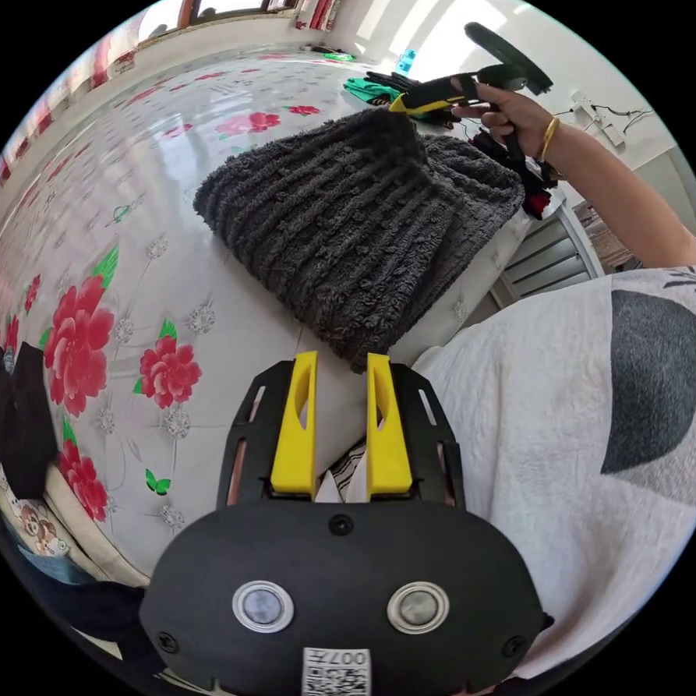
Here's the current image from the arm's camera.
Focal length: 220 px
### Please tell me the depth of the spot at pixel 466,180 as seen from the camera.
Roughly 359 mm from the viewpoint.

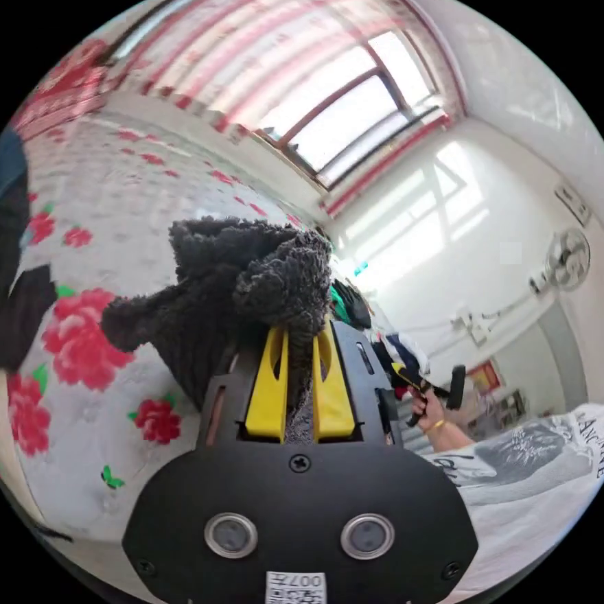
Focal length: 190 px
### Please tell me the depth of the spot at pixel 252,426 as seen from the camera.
Roughly 58 mm from the viewpoint.

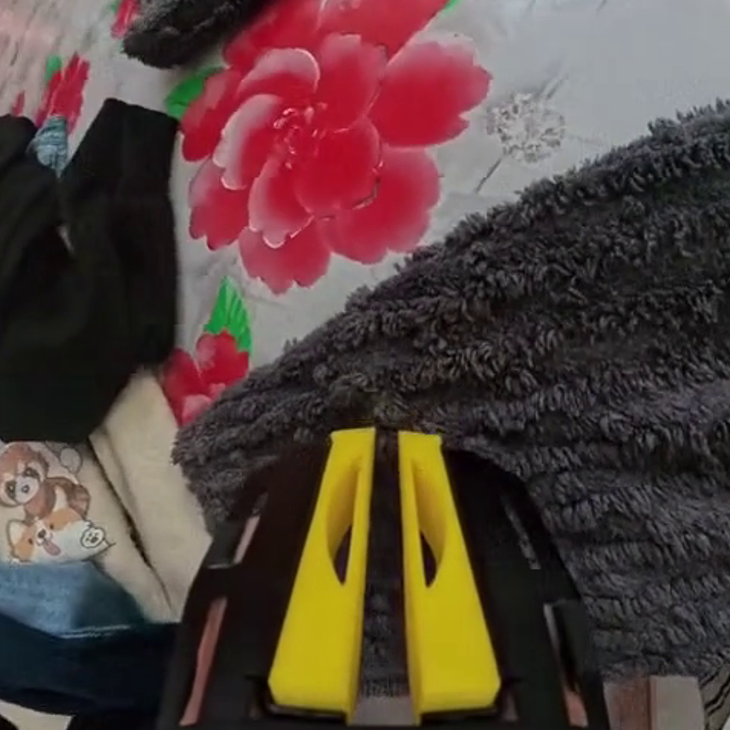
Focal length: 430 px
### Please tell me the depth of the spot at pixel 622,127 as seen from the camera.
Roughly 155 mm from the viewpoint.

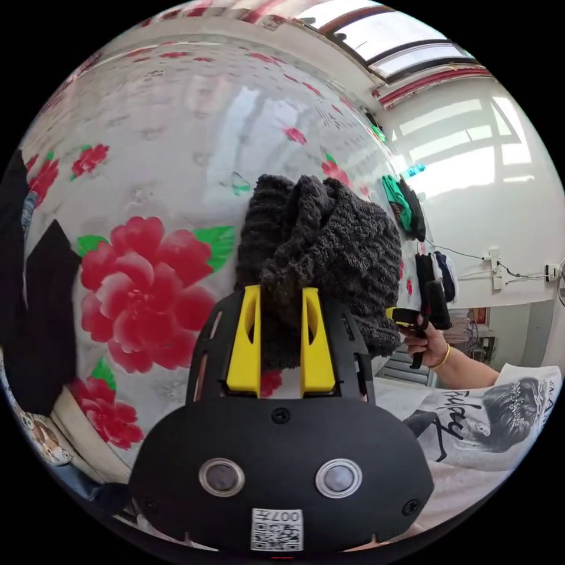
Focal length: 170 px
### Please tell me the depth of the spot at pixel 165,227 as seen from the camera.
Roughly 179 mm from the viewpoint.

